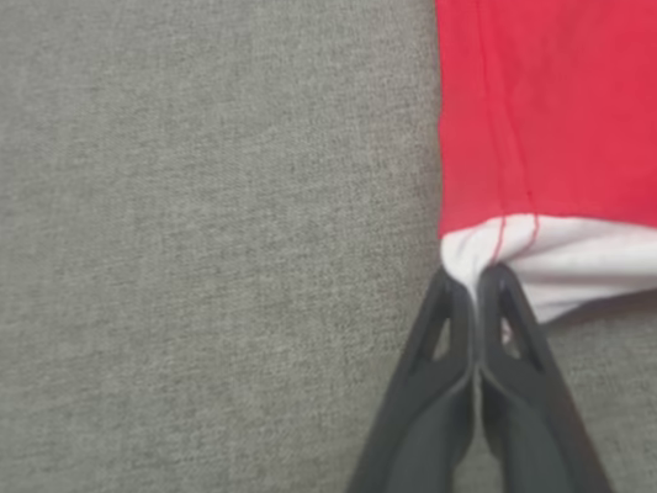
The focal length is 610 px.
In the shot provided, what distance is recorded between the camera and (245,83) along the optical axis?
18.6 centimetres

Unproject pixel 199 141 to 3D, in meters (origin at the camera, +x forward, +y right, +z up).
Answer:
(0.178, -0.035, 0.029)

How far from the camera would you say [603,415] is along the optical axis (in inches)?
4.57

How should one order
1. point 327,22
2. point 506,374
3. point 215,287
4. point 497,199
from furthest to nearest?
point 327,22 > point 215,287 > point 497,199 > point 506,374

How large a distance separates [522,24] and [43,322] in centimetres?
14.1

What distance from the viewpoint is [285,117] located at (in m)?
0.175

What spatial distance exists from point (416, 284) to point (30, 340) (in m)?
0.088

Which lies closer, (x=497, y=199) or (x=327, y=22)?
(x=497, y=199)

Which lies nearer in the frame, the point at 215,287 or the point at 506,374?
the point at 506,374

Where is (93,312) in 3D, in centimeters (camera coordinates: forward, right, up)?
(15.8, -5.2, -1.5)

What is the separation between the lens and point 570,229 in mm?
116

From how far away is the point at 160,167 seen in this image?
176mm

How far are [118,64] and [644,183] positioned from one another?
0.160 meters

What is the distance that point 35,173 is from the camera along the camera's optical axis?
0.185 metres

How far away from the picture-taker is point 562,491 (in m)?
0.061

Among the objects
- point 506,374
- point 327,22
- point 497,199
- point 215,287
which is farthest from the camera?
point 327,22

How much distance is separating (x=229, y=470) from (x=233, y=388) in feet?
0.053

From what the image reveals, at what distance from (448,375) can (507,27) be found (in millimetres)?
120

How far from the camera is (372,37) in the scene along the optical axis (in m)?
0.184

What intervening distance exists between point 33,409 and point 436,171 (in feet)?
0.336

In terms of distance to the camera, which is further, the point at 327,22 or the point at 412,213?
the point at 327,22

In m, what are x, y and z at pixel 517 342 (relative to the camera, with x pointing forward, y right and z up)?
(0.083, 0.026, -0.014)

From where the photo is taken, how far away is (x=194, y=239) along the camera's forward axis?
0.161m
